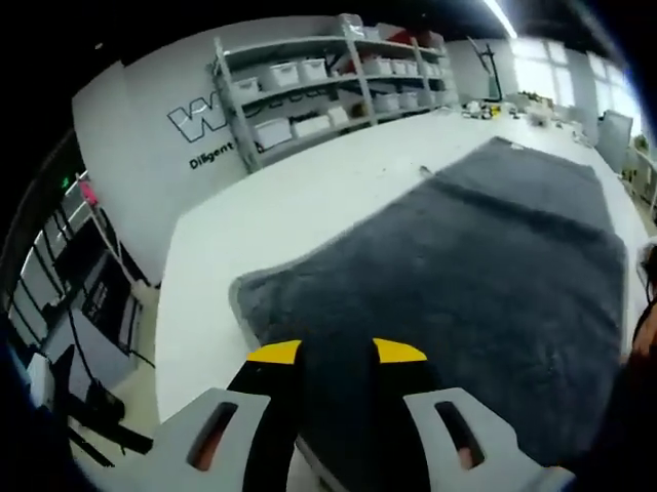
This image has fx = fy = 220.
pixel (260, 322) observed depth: 7 inches
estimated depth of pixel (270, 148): 79 inches
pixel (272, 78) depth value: 60 inches
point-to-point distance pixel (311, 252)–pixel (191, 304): 7 inches
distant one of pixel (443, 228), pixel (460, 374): pixel (443, 228)
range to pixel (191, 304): 9 inches
